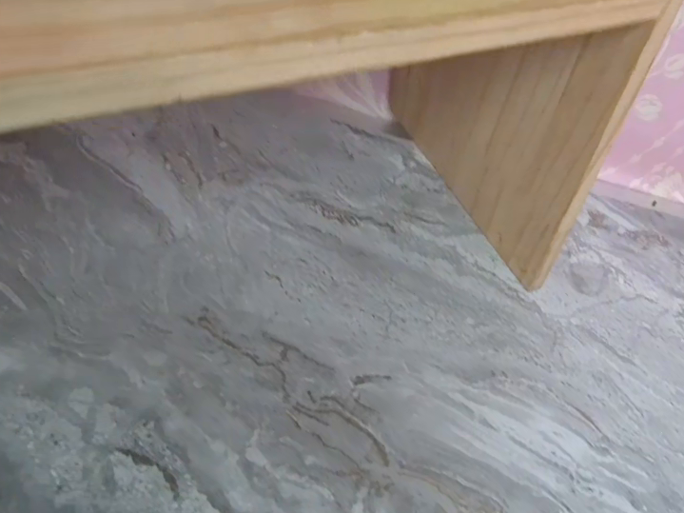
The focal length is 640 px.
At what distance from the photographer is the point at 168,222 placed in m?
0.443

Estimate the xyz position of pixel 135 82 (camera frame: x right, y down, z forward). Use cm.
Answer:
(-5.5, -4.5, 19.5)

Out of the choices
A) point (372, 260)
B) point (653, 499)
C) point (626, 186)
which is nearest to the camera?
point (653, 499)

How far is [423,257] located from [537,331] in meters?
0.091

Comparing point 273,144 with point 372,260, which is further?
point 273,144

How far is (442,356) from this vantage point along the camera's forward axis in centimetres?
39.4

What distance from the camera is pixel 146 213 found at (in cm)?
44.6

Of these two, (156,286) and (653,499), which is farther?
(156,286)

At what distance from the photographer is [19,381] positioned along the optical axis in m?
0.368

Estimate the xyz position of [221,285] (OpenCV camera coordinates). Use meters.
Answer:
(-0.068, 0.016, 0.415)

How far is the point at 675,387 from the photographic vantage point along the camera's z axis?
39.2 centimetres

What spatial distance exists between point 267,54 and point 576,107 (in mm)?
205

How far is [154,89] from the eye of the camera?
0.650 ft

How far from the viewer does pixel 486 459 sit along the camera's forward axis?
0.353 metres

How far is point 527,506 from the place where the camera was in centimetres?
33.8

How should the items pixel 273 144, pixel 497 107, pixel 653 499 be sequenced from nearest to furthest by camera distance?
1. pixel 653 499
2. pixel 497 107
3. pixel 273 144

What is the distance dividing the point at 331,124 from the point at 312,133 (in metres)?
0.019

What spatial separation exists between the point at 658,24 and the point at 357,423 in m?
0.249

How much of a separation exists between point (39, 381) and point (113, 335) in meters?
0.039

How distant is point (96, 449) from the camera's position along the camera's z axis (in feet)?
1.142

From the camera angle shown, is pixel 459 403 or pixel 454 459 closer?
pixel 454 459

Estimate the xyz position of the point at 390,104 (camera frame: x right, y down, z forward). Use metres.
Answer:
(0.044, -0.117, 0.530)

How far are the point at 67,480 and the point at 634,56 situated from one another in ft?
1.087
